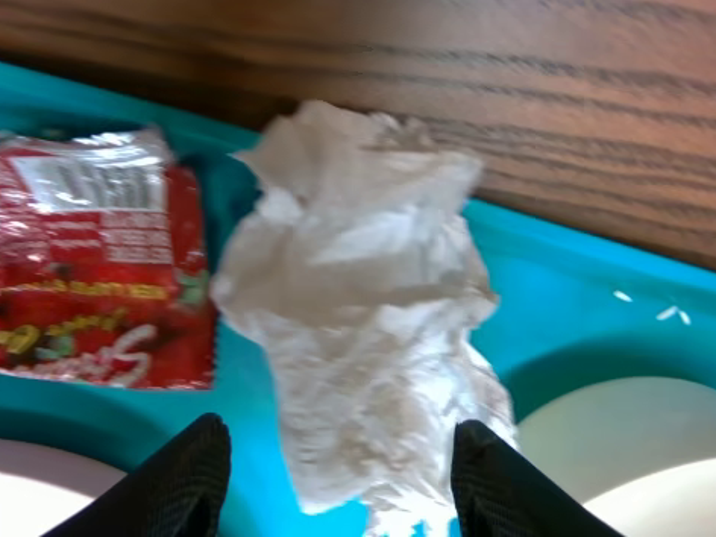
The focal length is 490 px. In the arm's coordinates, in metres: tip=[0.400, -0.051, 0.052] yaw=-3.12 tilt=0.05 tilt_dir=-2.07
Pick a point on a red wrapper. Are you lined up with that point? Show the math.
Red wrapper: at (32, 255)
Spot straight below the gripper: (338, 377)
Gap right in the picture ≈ -0.077 m
Gap up in the picture ≈ 0.021 m
Picture right, in the arm's axes = (cos(yaw), sin(yaw)) = (cos(-3.12), sin(-3.12)) = (-1.000, -0.022)
Picture up, in the arm's axes = (-sin(yaw), cos(yaw)) = (0.022, -1.000)
Move = gap right · picture right + gap up · picture up = -0.077 · (-1.000, -0.022) + 0.021 · (0.022, -1.000) = (0.077, -0.019) m
New position = tip + move = (0.400, -0.051) + (0.077, -0.019) = (0.477, -0.070) m
Distance to move = √(0.077² + (-0.019)²) = 0.079 m
Lined up (within 0.02 m)? 0.079 ≥ 0.02, so no
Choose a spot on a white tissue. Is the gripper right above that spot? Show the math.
White tissue: at (352, 287)
Spot straight below the gripper: (338, 377)
Gap right in the picture ≈ 0.003 m
Gap up in the picture ≈ 0.021 m
Picture right, in the arm's axes = (cos(yaw), sin(yaw)) = (cos(-3.12), sin(-3.12)) = (-1.000, -0.022)
Picture up, in the arm's axes = (-sin(yaw), cos(yaw)) = (0.022, -1.000)
Move = gap right · picture right + gap up · picture up = 0.003 · (-1.000, -0.022) + 0.021 · (0.022, -1.000) = (-0.003, -0.021) m
New position = tip + move = (0.400, -0.051) + (-0.003, -0.021) = (0.397, -0.072) m
Distance to move = √((-0.003)² + (-0.021)²) = 0.021 m
Lined up (within 0.02 m)? 0.021 ≥ 0.02, so no
